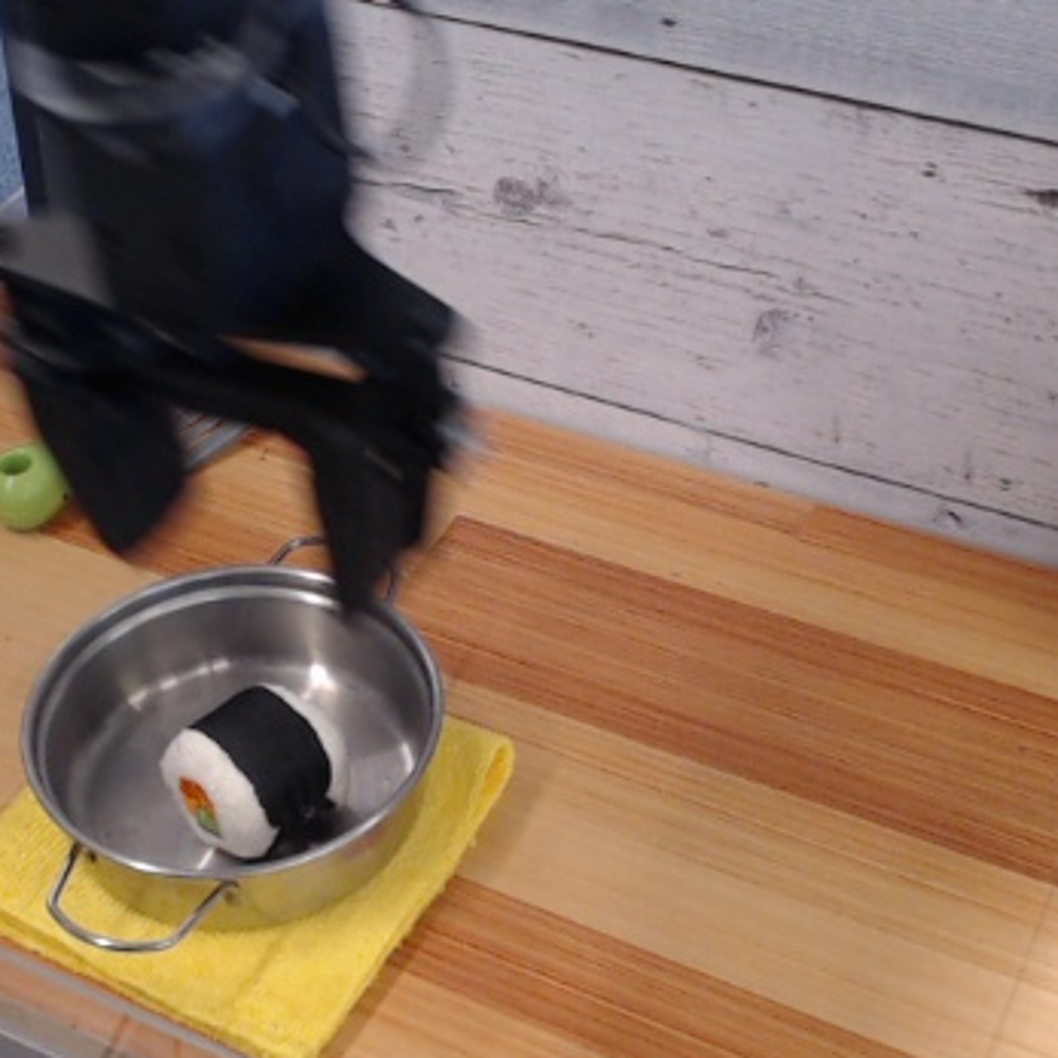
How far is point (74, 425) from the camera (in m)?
0.35
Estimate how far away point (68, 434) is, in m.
0.35
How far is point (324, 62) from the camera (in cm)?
31.7
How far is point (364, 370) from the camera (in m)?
0.32
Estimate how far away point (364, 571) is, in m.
0.34
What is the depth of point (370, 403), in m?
0.32
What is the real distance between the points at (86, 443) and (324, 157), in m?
0.07
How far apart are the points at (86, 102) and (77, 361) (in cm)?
7.3
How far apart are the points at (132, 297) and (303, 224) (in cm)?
3.3
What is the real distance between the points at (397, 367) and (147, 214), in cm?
4.8
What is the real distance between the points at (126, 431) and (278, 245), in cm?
6.2
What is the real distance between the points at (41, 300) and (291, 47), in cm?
6.9
